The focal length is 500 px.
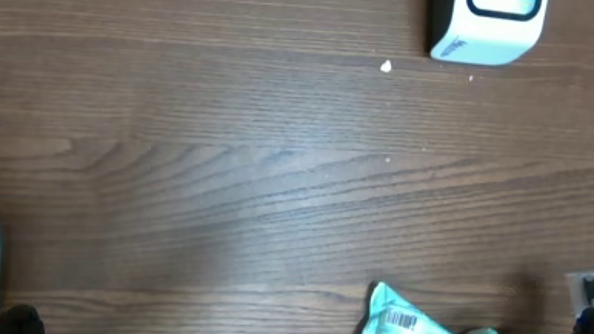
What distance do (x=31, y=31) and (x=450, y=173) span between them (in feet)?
1.30

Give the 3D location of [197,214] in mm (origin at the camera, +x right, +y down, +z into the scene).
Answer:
(-86, 41, 434)

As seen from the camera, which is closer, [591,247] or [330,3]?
[330,3]

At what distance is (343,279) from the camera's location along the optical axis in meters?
0.45

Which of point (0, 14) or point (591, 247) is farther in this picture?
point (591, 247)

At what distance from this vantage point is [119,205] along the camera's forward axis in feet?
1.38

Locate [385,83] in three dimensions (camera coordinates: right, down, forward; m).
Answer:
(0.085, -0.080, 0.478)

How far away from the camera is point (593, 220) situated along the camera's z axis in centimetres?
51.0

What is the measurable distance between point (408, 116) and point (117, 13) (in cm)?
28.1

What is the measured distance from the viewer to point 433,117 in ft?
1.59

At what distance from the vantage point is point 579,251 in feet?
1.65

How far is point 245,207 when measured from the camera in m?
0.44

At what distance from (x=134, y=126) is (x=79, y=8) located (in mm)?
114

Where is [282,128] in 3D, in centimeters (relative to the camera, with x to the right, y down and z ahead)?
(-1.3, -3.5, 45.5)

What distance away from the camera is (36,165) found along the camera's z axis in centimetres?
41.2

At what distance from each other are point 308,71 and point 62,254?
0.867 feet

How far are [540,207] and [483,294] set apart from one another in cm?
10.7

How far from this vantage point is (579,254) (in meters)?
0.50

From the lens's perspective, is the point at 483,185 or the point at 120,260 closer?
the point at 120,260

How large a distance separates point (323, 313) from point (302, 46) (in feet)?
0.80

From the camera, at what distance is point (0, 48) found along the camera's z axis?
1.359 feet
